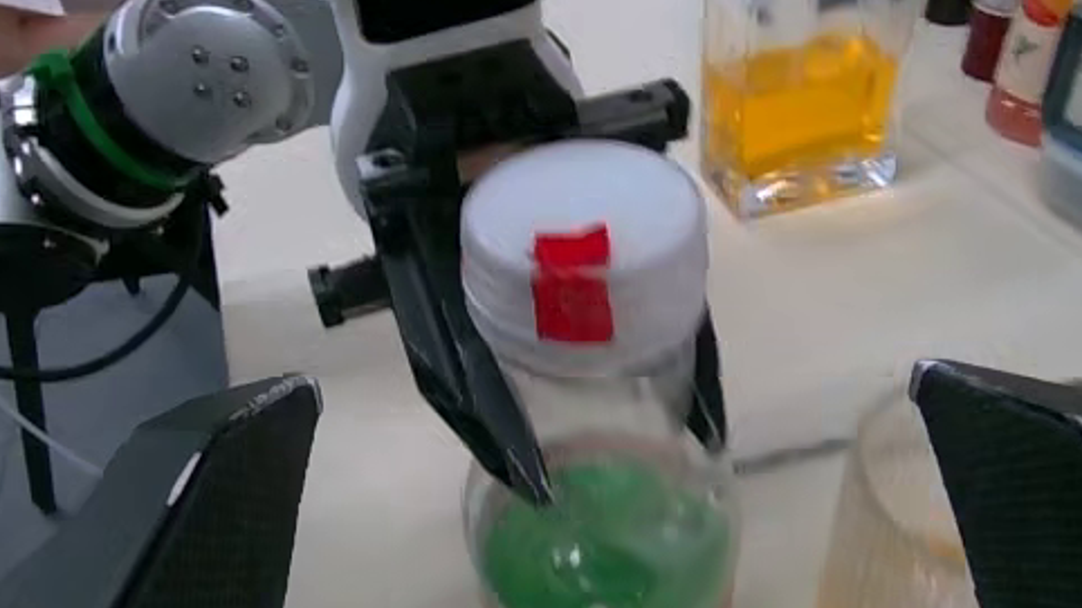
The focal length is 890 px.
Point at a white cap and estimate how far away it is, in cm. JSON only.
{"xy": [611, 301], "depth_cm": 12.2}
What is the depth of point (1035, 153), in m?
0.48
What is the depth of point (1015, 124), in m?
0.48
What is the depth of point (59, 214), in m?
0.31
